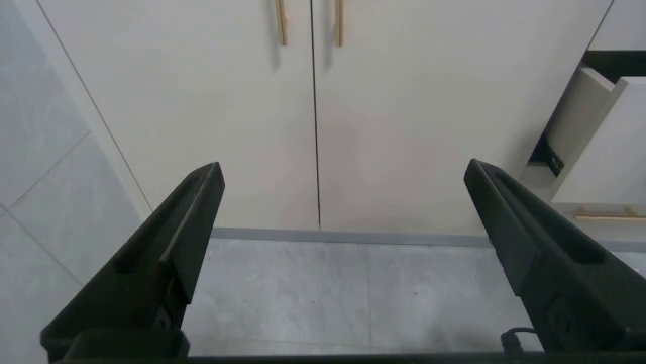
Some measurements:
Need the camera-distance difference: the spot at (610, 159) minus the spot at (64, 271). -10.6 centimeters.
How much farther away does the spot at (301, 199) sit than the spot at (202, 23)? 24.5 centimeters.
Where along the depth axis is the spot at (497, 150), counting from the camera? 61.7 centimeters.
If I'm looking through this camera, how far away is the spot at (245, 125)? 61.6 centimeters.
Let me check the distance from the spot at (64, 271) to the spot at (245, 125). 42.4 centimeters.
